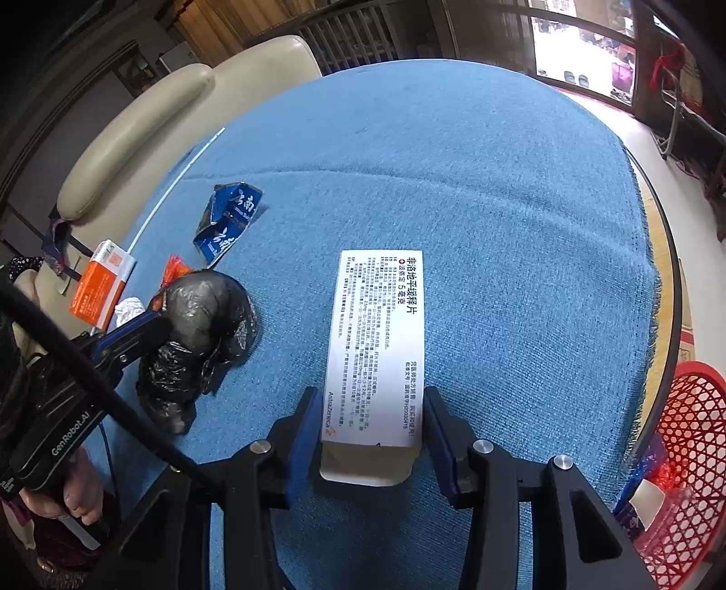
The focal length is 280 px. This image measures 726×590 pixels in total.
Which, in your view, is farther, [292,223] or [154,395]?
[292,223]

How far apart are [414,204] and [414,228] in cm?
2.4

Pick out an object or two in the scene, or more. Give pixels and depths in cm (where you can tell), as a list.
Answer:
- white medicine box [377, 336]: 12.8 cm
- red mesh basket [690, 454]

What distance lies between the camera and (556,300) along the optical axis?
128 millimetres

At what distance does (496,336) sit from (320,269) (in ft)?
0.395

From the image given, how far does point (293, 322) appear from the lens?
0.175m

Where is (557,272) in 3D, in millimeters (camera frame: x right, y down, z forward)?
(111, -28, 134)

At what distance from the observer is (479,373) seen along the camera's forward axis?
127 millimetres

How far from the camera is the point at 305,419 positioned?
93 mm

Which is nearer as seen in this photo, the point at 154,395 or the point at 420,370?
the point at 420,370

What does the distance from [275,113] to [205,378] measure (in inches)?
20.55

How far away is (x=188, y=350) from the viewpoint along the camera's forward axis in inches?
5.98

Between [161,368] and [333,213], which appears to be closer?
[161,368]

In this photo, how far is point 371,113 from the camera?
0.929 feet

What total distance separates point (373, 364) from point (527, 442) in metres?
0.082

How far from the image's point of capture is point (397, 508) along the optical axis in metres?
0.111

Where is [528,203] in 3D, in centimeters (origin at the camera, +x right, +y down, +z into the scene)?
(11.3, -8.3, 16.0)

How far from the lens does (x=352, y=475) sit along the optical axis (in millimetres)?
108
